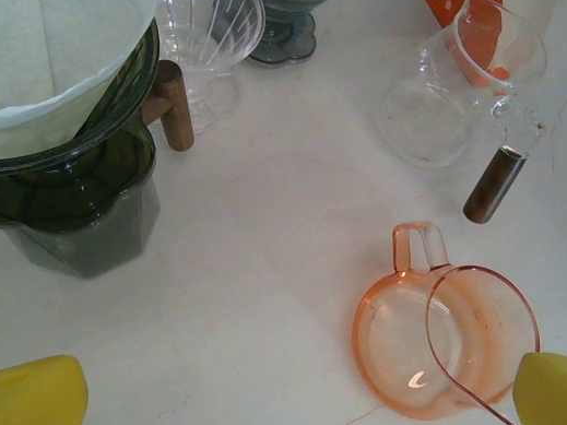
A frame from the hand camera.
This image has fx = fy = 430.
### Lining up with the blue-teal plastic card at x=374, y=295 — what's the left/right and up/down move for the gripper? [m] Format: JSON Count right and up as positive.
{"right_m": null, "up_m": null}

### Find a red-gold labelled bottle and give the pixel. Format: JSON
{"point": null}

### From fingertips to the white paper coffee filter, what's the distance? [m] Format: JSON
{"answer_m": 0.168}

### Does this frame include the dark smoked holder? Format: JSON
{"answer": true}

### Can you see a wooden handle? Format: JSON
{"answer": true}

